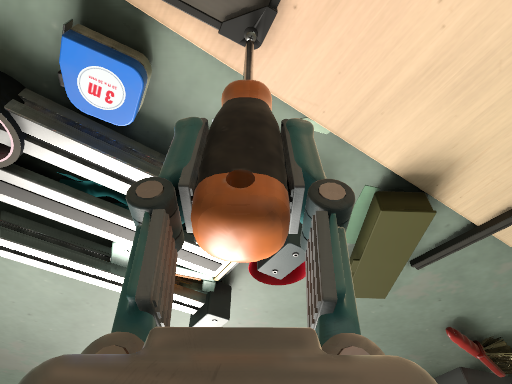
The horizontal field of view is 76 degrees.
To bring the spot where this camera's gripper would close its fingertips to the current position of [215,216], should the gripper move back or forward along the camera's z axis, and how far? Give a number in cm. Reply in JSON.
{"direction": "back", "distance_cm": 4.1}

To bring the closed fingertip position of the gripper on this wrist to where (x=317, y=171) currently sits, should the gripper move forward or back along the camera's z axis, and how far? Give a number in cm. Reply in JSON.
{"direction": "back", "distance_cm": 2.3}

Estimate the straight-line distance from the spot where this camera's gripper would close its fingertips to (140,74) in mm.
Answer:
190

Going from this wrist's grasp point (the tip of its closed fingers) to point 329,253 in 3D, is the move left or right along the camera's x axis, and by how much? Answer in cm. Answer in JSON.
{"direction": "right", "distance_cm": 2.4}

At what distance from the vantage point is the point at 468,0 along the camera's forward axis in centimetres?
25.9

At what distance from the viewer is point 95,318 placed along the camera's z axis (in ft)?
2.060

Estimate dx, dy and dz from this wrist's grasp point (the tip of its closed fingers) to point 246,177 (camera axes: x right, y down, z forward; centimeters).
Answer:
(0.2, 0.8, -3.0)

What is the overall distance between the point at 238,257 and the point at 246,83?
0.308 feet

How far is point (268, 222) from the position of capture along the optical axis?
96 mm

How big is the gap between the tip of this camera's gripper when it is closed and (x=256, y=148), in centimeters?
2.3

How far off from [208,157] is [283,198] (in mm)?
31

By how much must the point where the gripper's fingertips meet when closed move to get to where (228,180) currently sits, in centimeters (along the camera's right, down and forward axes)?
(-0.4, 0.9, -3.2)

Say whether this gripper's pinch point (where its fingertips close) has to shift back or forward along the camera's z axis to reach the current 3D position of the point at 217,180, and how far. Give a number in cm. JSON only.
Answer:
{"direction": "back", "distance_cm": 3.5}

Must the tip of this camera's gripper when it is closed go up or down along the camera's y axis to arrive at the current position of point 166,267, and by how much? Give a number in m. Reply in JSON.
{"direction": "down", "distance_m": 0.034}

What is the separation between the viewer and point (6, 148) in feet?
1.099

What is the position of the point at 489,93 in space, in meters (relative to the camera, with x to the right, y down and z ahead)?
(0.222, -0.094, 0.312)

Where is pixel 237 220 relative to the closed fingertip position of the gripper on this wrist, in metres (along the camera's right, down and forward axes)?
(0.000, 0.021, -0.041)

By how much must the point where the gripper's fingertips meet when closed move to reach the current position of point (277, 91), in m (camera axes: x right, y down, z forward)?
(0.025, -0.083, 0.175)

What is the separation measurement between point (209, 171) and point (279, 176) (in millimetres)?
23

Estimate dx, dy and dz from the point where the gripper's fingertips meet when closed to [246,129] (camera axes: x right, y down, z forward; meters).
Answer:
(0.001, -0.011, -0.013)
